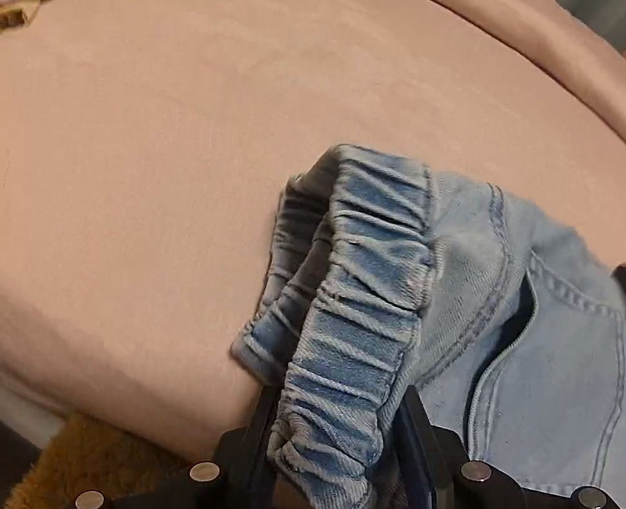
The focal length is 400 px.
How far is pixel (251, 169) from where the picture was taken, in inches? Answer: 6.6
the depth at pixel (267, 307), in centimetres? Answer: 13.3
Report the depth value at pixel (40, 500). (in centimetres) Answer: 10.0
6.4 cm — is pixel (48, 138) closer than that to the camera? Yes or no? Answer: No.
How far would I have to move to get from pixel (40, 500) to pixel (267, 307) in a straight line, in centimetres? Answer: 11.7
